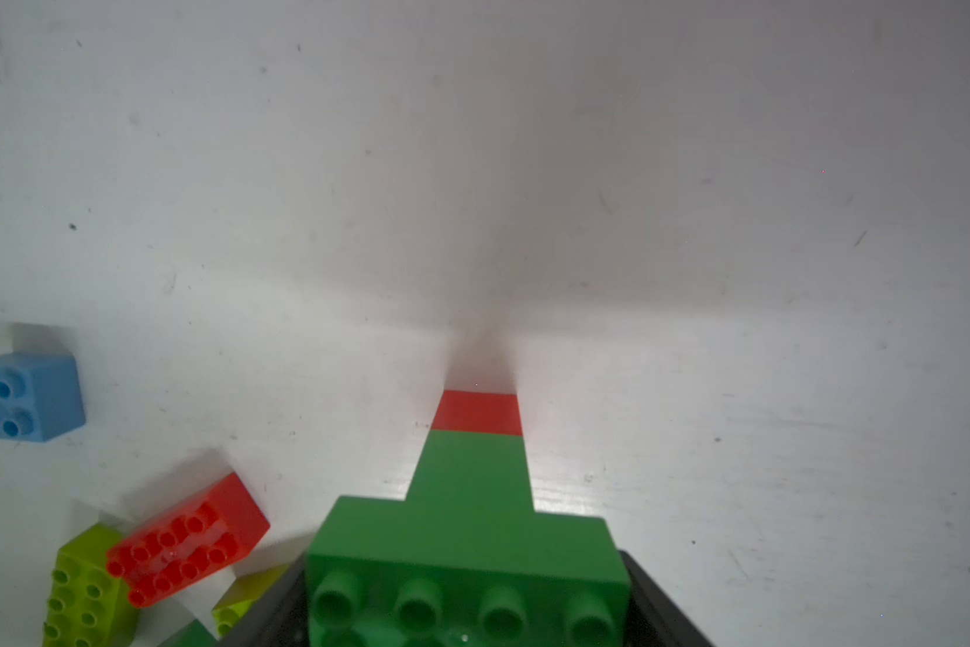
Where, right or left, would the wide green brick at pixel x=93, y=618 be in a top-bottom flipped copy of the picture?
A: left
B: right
A
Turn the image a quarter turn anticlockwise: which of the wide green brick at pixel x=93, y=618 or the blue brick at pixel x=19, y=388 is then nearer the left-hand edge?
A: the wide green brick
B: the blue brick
B
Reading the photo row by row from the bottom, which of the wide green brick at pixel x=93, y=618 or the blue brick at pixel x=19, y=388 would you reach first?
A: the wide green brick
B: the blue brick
A
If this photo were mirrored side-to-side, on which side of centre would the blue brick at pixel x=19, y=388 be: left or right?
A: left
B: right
B
